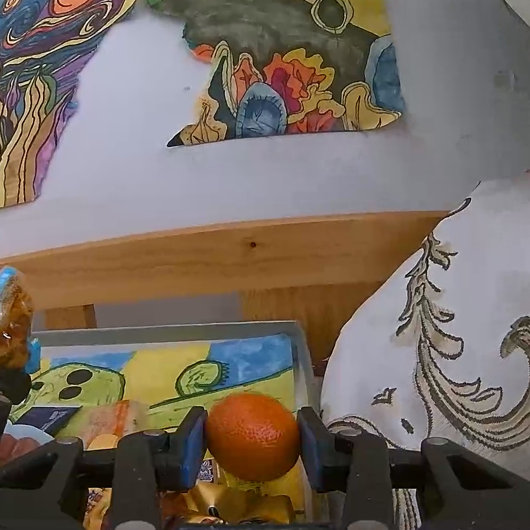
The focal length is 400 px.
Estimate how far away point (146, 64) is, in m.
0.343
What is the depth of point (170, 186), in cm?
36.9
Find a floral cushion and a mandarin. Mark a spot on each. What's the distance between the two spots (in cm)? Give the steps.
Floral cushion: pixel (513, 354), depth ≈ 13.6 cm
Mandarin: pixel (252, 436), depth ≈ 12.1 cm
Difference in the image plane ≈ 10.9 cm
Depth difference = 13.6 - 12.1 = 1.5 cm
Total distance = sqrt(difference in the image plane^2 + depth difference^2) = sqrt(10.9^2 + 1.5^2) = 11.0 cm
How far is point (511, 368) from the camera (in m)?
0.134
